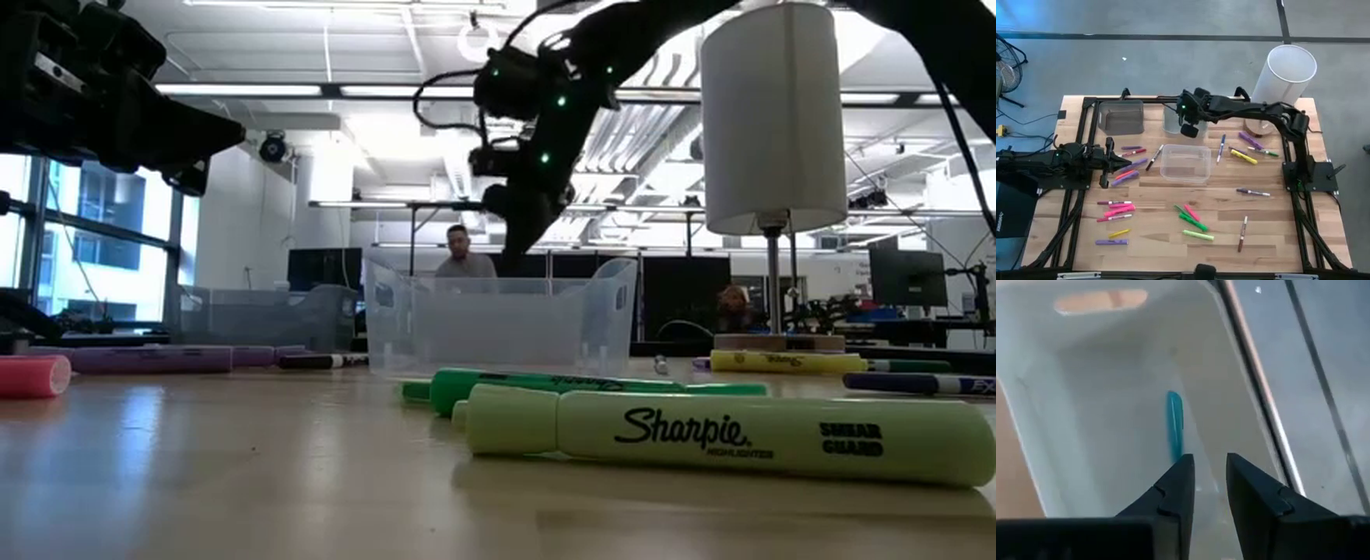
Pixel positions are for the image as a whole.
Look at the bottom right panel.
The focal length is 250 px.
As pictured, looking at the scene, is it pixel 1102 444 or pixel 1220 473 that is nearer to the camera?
pixel 1102 444

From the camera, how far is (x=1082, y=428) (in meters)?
0.201

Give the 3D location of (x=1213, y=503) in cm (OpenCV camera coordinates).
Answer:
(2.8, 7.7, 23.0)

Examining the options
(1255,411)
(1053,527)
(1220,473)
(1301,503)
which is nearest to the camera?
(1053,527)

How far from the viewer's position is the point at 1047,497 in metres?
0.177

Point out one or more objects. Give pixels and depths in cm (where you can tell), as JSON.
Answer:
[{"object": "pale bin", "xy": [1027, 420]}, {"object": "teal marker", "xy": [1173, 431], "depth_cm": 22.7}]

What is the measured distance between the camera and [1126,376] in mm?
222

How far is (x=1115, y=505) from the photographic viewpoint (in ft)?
0.659

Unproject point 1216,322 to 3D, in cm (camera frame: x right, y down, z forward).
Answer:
(2.3, -6.6, 17.2)

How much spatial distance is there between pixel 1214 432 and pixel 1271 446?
0.056 meters

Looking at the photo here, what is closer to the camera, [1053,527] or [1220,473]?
[1053,527]

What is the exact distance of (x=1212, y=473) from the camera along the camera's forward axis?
0.235m

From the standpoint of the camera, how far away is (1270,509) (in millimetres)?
61

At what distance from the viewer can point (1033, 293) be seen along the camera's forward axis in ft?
0.428

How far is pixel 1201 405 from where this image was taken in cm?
22.2

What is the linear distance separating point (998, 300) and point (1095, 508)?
0.480 feet

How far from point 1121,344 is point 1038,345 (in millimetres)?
64

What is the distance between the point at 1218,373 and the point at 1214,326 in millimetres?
34
